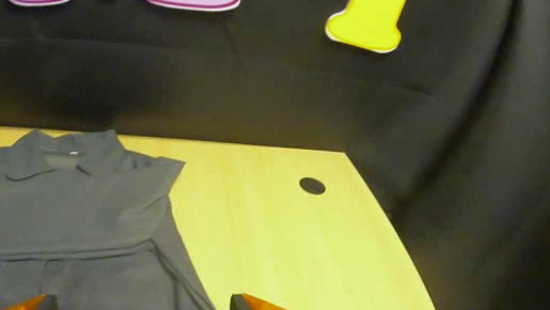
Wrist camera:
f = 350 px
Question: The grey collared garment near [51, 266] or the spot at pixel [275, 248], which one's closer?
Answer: grey collared garment near [51, 266]

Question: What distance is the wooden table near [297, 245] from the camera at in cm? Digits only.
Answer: 52.5

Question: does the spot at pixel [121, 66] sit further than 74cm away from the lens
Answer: no

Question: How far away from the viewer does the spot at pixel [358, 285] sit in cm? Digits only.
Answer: 47.8

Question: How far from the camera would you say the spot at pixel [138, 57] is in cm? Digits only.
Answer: 51.6

